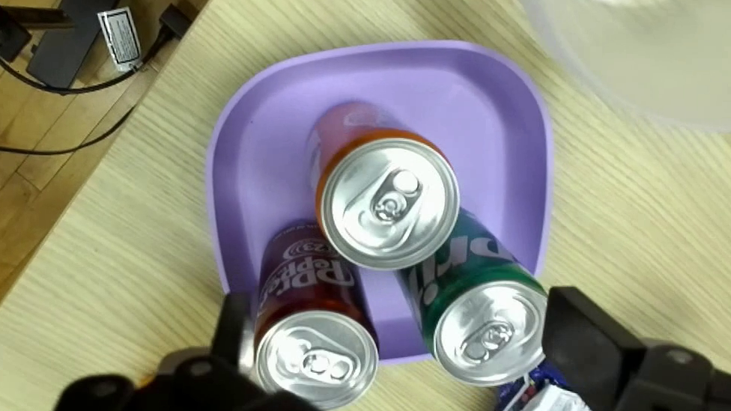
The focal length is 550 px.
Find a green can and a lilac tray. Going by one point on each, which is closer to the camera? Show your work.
Green can: pixel (478, 296), depth ≈ 22.7 cm
Lilac tray: pixel (452, 88), depth ≈ 29.5 cm
Comparison: 22.7 < 29.5
Answer: green can
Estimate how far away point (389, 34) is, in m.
0.286
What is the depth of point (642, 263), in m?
0.342
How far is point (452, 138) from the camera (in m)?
0.307
